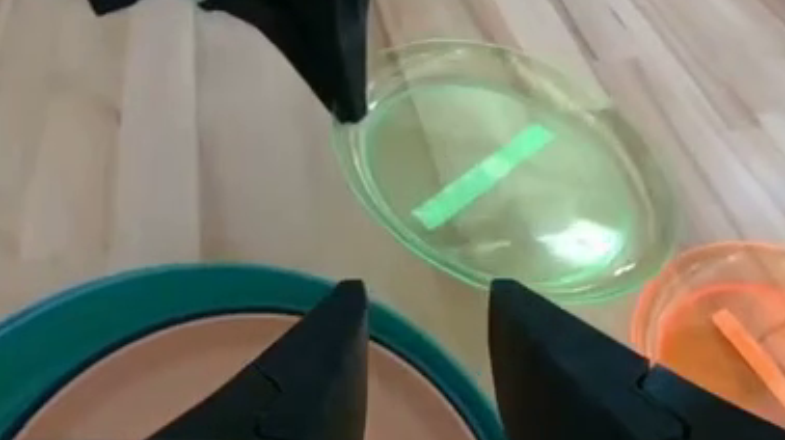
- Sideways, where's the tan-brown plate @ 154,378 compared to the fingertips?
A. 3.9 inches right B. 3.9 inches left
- B. 3.9 inches left
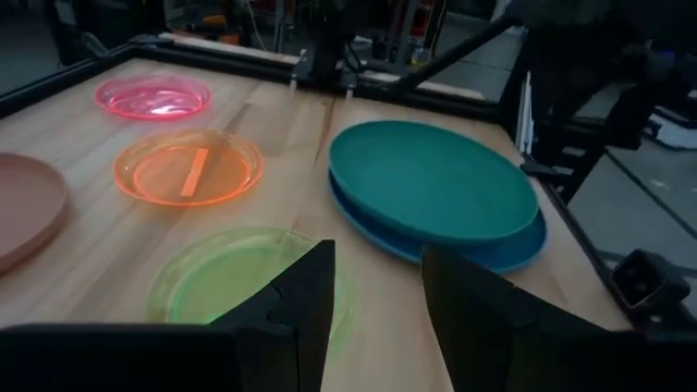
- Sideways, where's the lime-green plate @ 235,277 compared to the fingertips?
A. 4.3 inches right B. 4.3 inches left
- B. 4.3 inches left
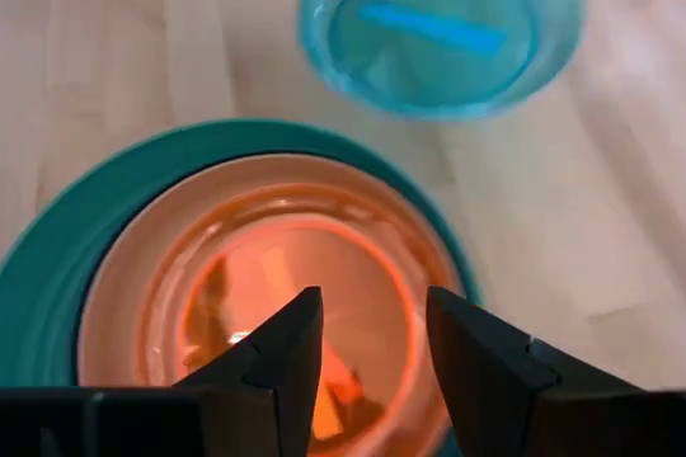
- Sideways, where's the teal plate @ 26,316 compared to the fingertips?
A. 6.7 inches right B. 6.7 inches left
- B. 6.7 inches left
